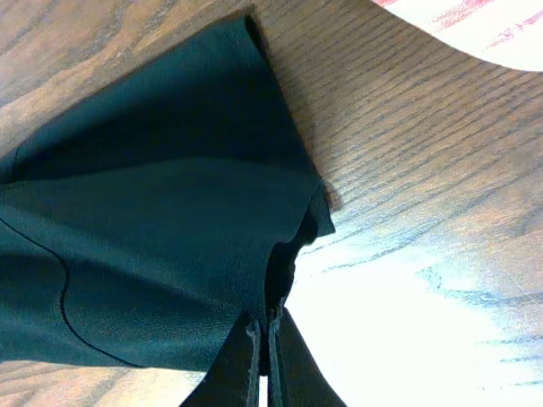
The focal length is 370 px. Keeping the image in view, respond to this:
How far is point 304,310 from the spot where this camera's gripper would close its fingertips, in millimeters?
138

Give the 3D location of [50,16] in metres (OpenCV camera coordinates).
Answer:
(-0.135, -0.114, 0.219)

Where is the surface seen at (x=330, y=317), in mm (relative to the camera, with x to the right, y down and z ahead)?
(36, 69, 225)

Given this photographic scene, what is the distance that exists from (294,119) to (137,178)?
101mm

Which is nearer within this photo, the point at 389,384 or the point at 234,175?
the point at 234,175

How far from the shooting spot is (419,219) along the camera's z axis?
0.198 meters

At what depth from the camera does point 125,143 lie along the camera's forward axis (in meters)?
0.225

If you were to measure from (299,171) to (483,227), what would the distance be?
100 millimetres

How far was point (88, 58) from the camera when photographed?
0.220 meters

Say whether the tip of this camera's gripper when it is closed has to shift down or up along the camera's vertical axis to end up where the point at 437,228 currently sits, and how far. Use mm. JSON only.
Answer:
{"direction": "up", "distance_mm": 21}

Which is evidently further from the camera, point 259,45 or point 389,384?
point 389,384

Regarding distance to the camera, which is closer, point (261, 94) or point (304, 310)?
point (261, 94)

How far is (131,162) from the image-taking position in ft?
0.747

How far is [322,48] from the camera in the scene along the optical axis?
0.188m

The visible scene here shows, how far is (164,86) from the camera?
0.209m

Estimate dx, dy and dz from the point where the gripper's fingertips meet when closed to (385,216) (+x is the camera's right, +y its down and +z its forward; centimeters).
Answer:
(6.4, -2.7, 10.7)

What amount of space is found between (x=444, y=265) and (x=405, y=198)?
0.043m

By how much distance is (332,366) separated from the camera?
23.3 centimetres

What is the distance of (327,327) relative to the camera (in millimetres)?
227

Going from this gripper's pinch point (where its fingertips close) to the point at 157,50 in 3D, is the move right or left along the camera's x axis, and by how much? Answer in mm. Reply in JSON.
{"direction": "left", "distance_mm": 64}

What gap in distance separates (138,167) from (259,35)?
0.107 metres

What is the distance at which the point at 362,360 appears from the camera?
0.227 meters

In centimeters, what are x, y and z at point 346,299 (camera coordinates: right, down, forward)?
(4.5, 5.7, 21.9)

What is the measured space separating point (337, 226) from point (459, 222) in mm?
63

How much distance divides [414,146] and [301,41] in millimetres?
80
